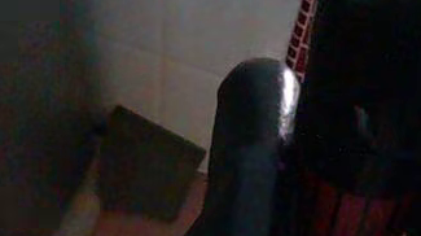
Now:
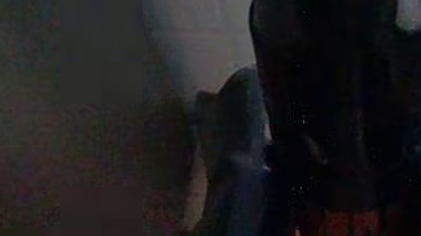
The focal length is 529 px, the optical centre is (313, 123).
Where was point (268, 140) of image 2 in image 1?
on the gripper
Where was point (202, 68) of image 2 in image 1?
[126, 82]
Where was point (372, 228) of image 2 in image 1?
on the gripper
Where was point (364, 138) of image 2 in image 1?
on the gripper
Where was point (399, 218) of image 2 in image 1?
on the gripper
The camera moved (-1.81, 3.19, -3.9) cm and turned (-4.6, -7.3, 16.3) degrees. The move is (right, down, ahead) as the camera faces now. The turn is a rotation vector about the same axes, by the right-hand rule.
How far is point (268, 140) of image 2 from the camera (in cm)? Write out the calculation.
Match in image 1: it moves with the camera, so can't triangulate
Depth by eye: about 8.5 cm
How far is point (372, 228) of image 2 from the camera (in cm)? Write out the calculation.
Match in image 1: it moves with the camera, so can't triangulate
Depth by eye: about 9.0 cm
